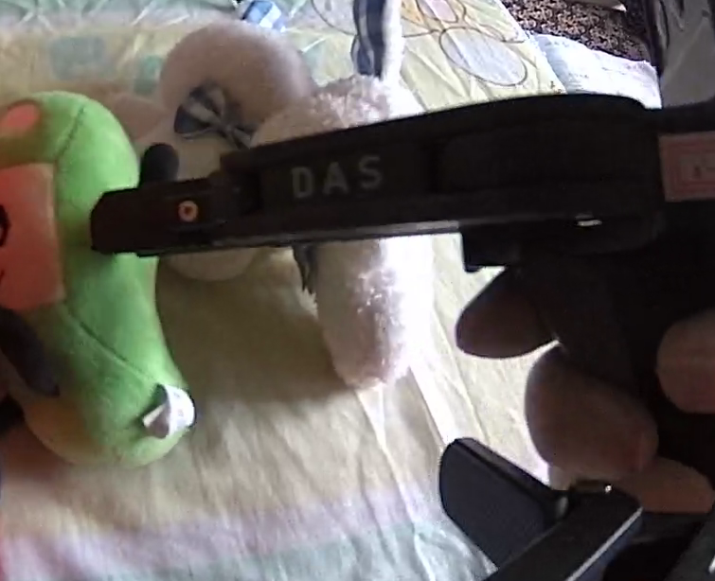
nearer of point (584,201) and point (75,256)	point (584,201)
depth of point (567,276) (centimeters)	14
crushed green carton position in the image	Not found
